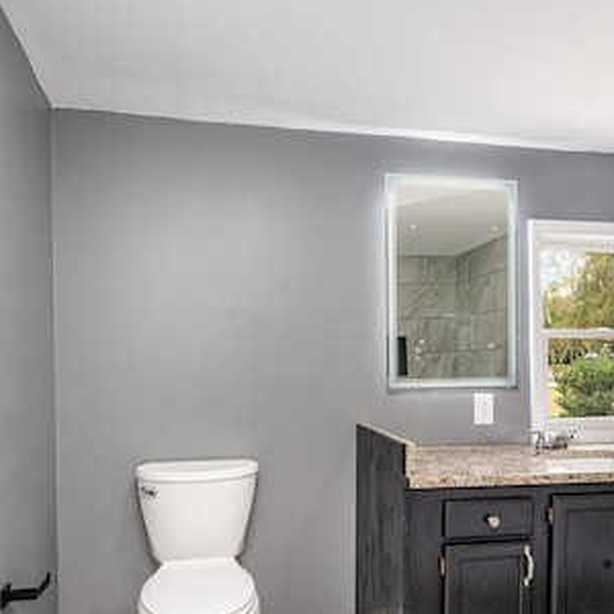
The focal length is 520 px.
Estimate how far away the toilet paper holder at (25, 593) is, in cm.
148.1
